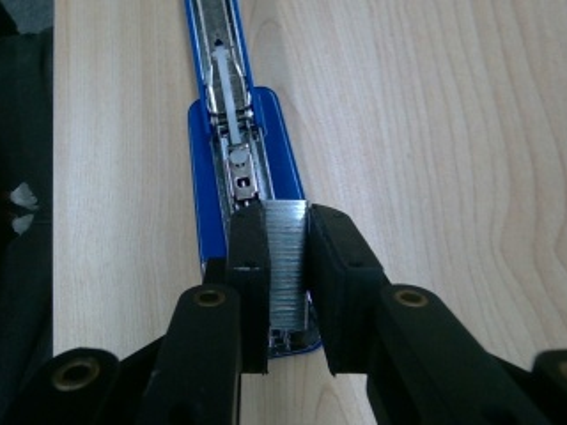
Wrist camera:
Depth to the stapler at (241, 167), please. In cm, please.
16.9cm.
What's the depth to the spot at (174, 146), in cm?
20.4cm.
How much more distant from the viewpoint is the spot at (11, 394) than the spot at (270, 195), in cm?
6.9cm.
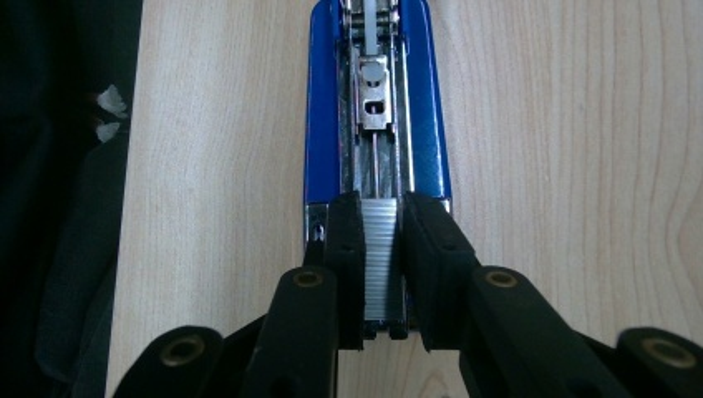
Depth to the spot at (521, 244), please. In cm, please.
14.2cm.
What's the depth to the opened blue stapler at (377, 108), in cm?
12.2cm.
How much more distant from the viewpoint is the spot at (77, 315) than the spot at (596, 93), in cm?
7.6cm.
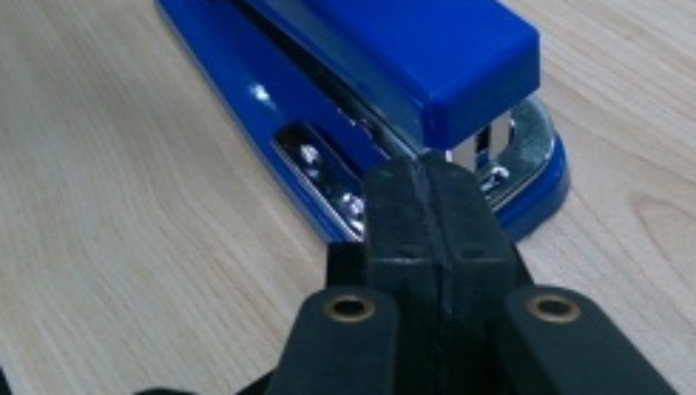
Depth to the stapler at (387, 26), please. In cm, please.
10.2cm.
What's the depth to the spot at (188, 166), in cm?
16.3cm.
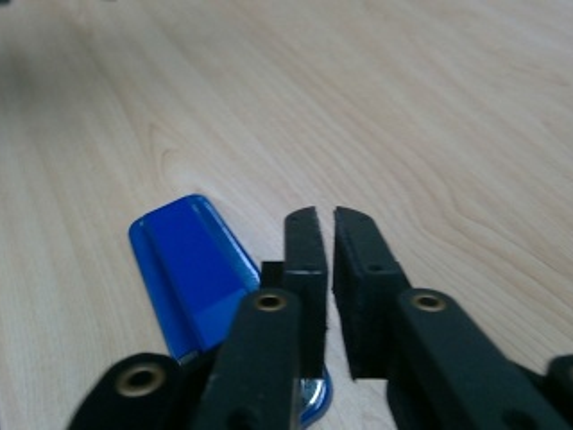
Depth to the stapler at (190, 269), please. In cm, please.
17.7cm.
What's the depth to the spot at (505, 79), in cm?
29.7cm.
